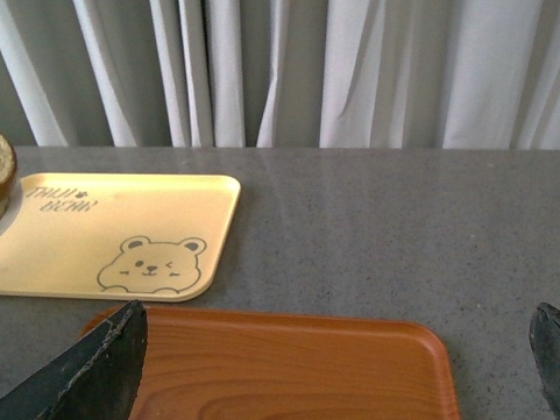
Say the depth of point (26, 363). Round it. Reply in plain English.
Point (26, 363) sits about 39 cm away.

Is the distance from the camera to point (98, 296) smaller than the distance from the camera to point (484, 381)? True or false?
false

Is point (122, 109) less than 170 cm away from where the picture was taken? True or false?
true

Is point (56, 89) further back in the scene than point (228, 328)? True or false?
true

